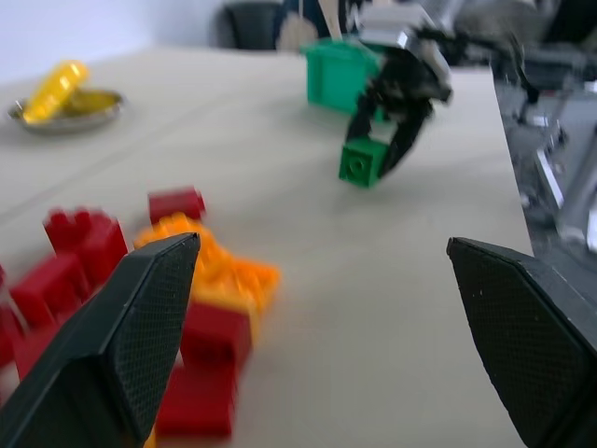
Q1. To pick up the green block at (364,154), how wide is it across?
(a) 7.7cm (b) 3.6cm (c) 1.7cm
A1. (b)

